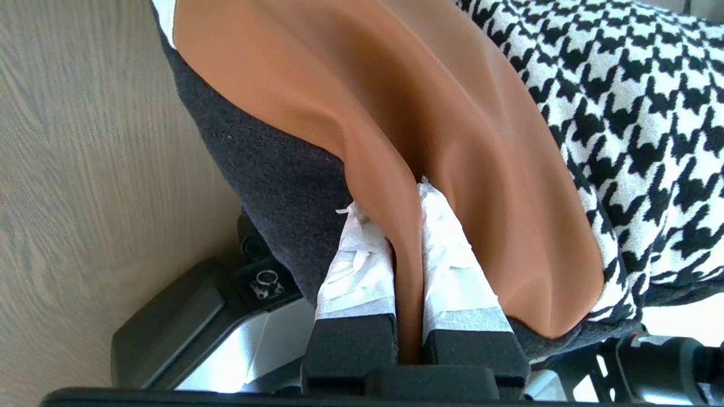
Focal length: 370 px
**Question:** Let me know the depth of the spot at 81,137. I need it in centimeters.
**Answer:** 41.5

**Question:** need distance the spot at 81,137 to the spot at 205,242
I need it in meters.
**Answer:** 0.217

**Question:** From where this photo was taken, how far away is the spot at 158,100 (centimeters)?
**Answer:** 45.0

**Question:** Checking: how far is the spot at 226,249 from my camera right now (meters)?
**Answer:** 0.598

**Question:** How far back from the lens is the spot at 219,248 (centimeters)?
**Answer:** 58.8

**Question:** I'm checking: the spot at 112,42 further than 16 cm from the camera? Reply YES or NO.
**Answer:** YES.

